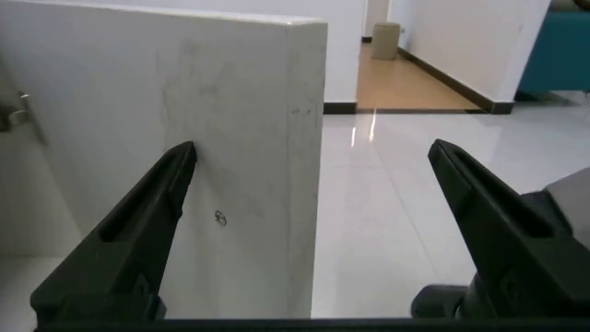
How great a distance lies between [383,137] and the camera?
1.665 metres

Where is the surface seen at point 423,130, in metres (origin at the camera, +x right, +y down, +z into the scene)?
(0.770, -0.234, 1.789)

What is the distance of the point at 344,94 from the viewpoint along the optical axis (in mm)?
1712

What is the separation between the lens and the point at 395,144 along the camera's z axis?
1.599m

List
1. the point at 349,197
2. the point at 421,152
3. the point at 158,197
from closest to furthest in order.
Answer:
the point at 158,197, the point at 349,197, the point at 421,152

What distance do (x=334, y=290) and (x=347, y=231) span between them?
0.788 feet

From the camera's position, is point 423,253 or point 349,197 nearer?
point 423,253

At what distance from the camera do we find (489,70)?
212.1 centimetres

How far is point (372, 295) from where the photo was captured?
0.803 metres

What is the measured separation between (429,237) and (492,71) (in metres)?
1.703

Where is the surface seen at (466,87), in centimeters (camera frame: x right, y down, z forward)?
(132.8, -63.8, 231.7)

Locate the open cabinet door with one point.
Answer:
[230, 157]

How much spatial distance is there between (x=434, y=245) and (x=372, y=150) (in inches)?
25.44

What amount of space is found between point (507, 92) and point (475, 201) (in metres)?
2.493

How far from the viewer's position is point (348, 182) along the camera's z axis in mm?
1271

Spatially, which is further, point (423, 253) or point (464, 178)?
point (423, 253)

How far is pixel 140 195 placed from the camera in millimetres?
96

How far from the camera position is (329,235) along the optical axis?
3.284 ft
